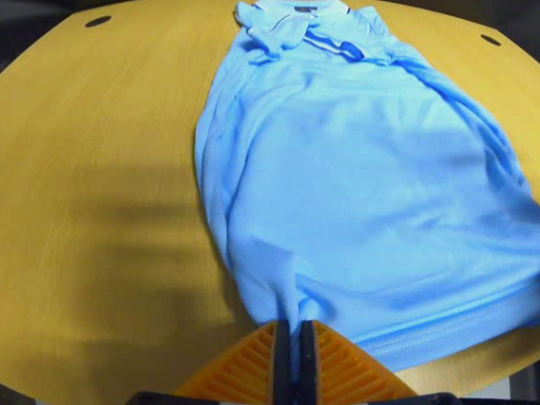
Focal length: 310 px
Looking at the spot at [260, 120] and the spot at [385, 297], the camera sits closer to the spot at [385, 297].
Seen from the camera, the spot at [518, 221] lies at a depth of 18.7 centimetres.
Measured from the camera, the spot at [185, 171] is 22.9 centimetres away.
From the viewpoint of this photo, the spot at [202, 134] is 23.9 centimetres away.
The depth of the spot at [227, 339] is 16.1 centimetres.
